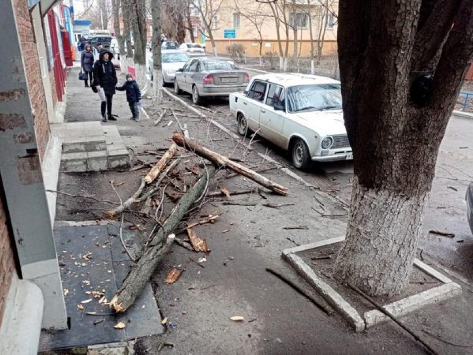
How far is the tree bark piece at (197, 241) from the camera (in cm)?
494.1
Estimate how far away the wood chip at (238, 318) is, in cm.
361.5
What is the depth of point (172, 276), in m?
4.238
